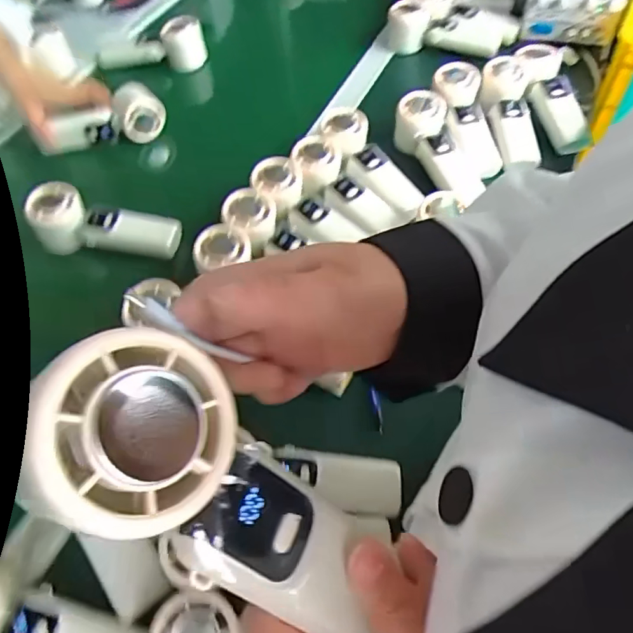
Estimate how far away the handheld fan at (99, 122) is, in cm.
68.6
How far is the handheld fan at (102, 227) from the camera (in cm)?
58.0
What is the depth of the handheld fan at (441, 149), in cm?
62.8
